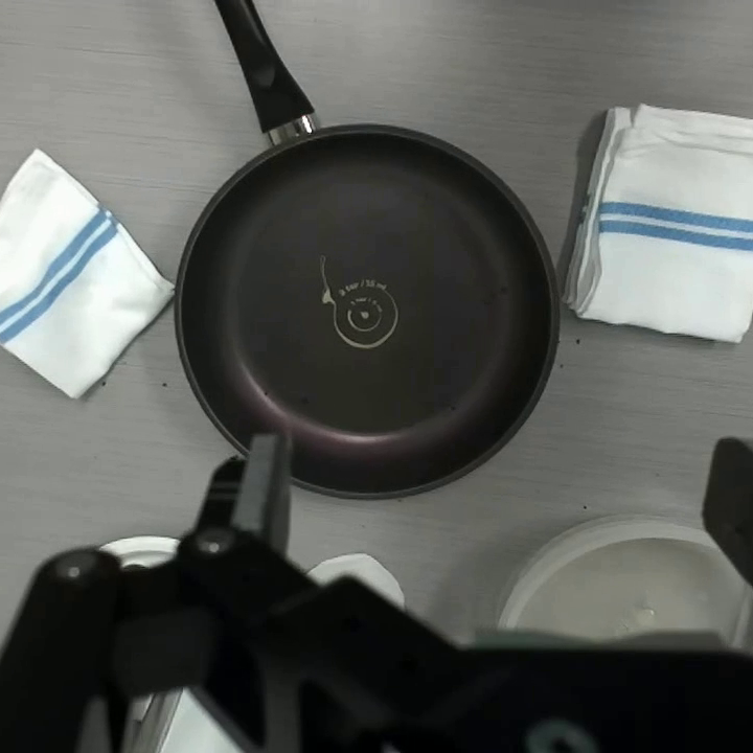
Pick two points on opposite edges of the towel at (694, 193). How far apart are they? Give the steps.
Physical size ≈ 17.1 cm
Edge pixels: (668, 333), (710, 114)
Size in pixels = √((710 − 668)² + (333 − 114)²) = 223 px
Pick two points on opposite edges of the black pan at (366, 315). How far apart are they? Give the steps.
Physical size ≈ 28.7 cm
Edge pixels: (192, 233), (553, 283)
Size in pixels = √((553 − 192)² + (283 − 233)²) = 364 px
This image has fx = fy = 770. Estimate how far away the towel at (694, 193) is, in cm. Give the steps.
Distance from the camera = focal length × physical size ÷ size in pixels = 770 × 17.1 ÷ 223 = 59.0 cm
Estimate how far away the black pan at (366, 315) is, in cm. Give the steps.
Distance from the camera = focal length × physical size ÷ size in pixels = 770 × 28.7 ÷ 364 = 60.7 cm
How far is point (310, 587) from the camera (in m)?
0.10
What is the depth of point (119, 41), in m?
0.63
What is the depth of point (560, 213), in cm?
63.6
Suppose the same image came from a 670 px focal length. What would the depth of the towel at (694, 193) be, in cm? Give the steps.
Distance from the camera = focal length × physical size ÷ size in pixels = 670 × 17.1 ÷ 223 = 51.4 cm
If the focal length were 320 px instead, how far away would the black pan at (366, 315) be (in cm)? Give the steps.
Distance from the camera = focal length × physical size ÷ size in pixels = 320 × 28.7 ÷ 364 = 25.2 cm
